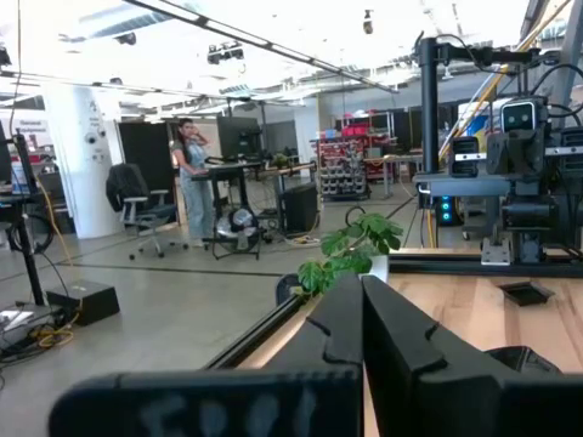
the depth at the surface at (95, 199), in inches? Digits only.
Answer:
173.9
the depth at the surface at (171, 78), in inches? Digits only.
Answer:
179.8
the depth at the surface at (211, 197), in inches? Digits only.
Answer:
154.7
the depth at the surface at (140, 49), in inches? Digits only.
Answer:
171.6
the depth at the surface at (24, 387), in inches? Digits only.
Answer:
80.7
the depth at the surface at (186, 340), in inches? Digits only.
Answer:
87.1
